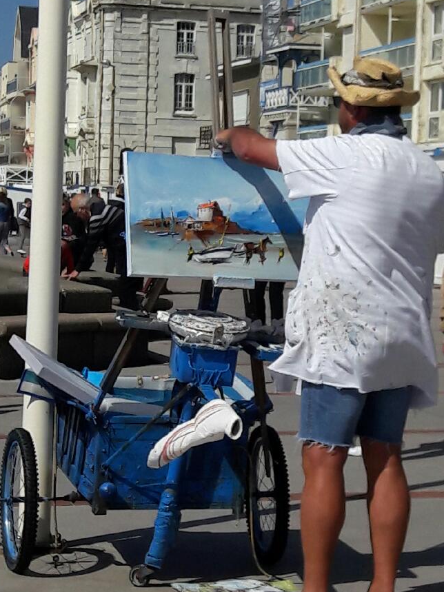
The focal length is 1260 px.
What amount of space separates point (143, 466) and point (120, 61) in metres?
69.5

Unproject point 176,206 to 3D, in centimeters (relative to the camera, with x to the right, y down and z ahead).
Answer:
(-19, -38, 533)

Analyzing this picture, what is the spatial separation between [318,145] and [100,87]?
232 feet

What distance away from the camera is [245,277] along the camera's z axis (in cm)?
540

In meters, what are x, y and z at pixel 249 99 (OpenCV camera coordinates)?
(1.53, -11.01, 70.47)

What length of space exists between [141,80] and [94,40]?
14.8ft

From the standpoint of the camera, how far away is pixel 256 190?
5.48 m

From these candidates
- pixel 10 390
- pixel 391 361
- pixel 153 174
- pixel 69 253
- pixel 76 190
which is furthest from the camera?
pixel 76 190

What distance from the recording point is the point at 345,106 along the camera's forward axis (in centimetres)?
462

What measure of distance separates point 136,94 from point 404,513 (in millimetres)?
70650

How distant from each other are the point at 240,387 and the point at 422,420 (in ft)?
13.5

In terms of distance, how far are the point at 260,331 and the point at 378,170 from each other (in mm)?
1056

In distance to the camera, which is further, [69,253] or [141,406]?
[69,253]

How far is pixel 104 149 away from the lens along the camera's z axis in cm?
7513

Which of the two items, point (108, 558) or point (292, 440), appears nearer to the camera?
point (108, 558)

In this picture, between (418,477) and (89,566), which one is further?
(418,477)

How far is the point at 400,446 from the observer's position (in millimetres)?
4637

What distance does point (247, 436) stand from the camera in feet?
17.9

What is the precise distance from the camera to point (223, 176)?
5392mm

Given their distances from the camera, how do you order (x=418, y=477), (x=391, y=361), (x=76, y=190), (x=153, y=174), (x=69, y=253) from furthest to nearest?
(x=76, y=190)
(x=69, y=253)
(x=418, y=477)
(x=153, y=174)
(x=391, y=361)

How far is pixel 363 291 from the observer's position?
4.42m

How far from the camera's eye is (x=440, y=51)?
44.9 m

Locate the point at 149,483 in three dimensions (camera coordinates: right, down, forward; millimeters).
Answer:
(-300, 782, 5239)
